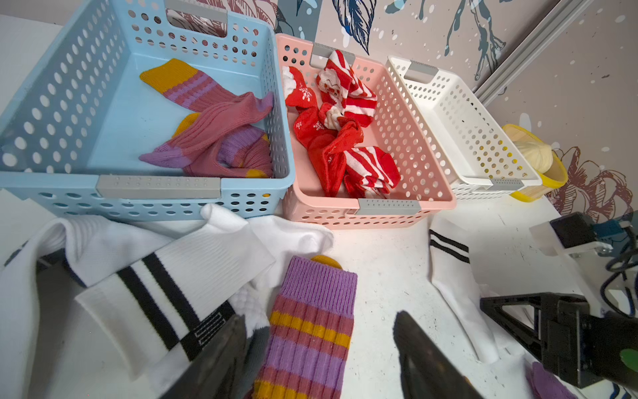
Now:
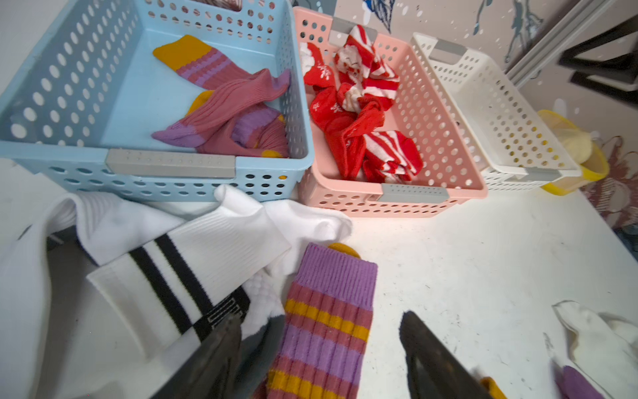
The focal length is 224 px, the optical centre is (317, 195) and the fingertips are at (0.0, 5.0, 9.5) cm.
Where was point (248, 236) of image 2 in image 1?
[234, 252]
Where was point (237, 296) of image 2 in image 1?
[223, 310]
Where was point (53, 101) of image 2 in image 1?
[43, 128]
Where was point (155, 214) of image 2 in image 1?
[142, 234]
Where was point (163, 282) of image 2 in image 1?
[151, 300]
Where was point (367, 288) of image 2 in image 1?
[347, 297]
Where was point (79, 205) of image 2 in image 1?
[68, 229]
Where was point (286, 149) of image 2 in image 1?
[270, 167]
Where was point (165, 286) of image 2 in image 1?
[152, 304]
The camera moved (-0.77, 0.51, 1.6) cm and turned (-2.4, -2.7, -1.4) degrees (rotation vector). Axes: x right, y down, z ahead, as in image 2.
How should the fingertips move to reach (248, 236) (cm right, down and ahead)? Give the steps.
Match in image 1: (234, 252)
Lens distortion: small
Corrected for the turn = (234, 252) rotated by (2.4, 2.7, 1.4) degrees = (245, 239)
Shift in x = 245 - 248 = -3 px, too small to triangulate
Depth ≈ 20.7 cm
Right of the camera ≈ -6.4 cm
Down from the camera ≈ 3.6 cm
From the fingertips = (right, down, depth) - fingertips = (-6.4, 3.6, 20.7) - (0.0, 5.0, 9.5) = (-6.4, -1.4, 11.2) cm
Would closing now pinch that exact spot? no
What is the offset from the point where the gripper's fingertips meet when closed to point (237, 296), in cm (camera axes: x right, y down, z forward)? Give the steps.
Match in image 1: (223, 310)
Lens distortion: small
Corrected for the turn = (223, 310) rotated by (2.4, 2.7, 1.4) degrees = (234, 294)
Shift in x = 234 - 237 = -3 px, too small to triangulate
Depth ≈ 19.2 cm
Right of the camera ≈ -6.9 cm
Down from the camera ≈ 8.1 cm
From the fingertips = (right, down, depth) - fingertips = (-6.9, 8.1, 19.2) - (0.0, 5.0, 9.5) = (-6.9, 3.1, 9.7) cm
Would closing now pinch that exact spot? no
